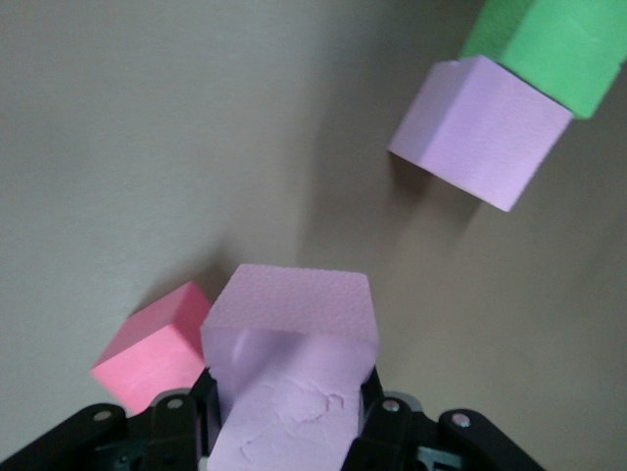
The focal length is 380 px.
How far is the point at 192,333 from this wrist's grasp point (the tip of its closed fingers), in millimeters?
89

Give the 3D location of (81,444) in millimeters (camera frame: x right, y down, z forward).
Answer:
(-59, 52, 95)

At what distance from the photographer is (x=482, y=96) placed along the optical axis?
18.6 centimetres

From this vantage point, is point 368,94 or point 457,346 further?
point 457,346

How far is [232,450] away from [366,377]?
5.6 centimetres

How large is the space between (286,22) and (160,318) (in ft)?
0.633

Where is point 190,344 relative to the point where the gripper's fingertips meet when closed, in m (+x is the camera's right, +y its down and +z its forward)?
(-0.064, -0.001, 0.058)

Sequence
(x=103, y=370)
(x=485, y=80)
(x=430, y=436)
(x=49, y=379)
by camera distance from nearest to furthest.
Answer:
(x=430, y=436), (x=485, y=80), (x=103, y=370), (x=49, y=379)

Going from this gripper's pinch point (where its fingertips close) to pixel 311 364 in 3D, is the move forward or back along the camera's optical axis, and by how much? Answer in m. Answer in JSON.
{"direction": "back", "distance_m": 0.037}

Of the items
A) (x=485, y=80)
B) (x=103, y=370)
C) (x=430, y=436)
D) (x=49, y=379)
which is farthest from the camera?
(x=49, y=379)

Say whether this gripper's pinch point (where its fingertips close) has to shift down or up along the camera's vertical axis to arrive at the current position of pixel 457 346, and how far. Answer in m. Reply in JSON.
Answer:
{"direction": "down", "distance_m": 0.026}

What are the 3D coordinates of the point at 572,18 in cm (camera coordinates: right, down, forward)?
(12.2, -10.6, 18.0)

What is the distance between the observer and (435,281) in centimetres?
28.8

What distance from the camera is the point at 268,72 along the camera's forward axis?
0.230 meters

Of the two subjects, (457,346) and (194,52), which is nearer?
(194,52)

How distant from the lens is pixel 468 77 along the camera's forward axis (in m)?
0.184

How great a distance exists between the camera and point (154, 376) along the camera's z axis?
226mm

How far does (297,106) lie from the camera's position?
238 millimetres

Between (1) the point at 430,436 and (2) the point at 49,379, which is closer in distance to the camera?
(1) the point at 430,436

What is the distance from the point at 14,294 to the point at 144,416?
218 millimetres

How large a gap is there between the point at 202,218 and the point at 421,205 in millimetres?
152

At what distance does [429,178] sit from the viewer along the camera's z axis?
10.24 inches

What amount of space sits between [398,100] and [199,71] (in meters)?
0.124

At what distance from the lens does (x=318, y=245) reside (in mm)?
270

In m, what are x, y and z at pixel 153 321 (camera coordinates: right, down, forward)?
(-0.102, 0.051, 0.237)

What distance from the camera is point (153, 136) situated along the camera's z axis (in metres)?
0.237

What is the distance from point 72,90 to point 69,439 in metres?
0.207
